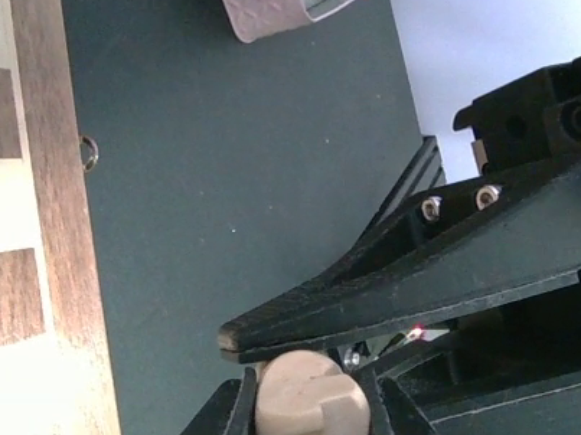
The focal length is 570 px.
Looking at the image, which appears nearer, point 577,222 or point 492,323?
point 577,222

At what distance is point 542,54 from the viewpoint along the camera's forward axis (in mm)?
639

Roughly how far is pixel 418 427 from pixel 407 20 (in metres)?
0.677

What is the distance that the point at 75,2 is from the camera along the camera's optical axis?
0.252 meters

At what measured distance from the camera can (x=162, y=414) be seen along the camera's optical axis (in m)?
0.276

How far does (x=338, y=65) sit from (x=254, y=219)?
20.2 cm

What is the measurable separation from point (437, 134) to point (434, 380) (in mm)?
638

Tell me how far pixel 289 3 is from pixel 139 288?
0.612 ft

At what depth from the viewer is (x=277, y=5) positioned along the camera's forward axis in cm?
33.7

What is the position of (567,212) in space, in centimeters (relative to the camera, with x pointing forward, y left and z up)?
(9.9, -5.0, 0.1)

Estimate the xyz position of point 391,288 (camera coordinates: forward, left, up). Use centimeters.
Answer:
(9.8, -1.8, -1.2)

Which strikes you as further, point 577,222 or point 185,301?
point 185,301

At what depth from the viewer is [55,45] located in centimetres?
21.1

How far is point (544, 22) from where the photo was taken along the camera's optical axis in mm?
623

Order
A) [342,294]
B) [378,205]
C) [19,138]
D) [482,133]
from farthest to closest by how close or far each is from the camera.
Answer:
[378,205] → [19,138] → [482,133] → [342,294]

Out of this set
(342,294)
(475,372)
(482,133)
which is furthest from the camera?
(482,133)

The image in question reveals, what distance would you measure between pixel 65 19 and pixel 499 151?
0.193 metres

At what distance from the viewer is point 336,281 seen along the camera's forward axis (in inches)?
4.83

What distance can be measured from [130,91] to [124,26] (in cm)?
3.2

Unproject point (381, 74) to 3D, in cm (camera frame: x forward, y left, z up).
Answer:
(58.8, -9.5, 15.0)

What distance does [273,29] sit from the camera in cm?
35.2

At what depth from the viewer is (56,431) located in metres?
0.198
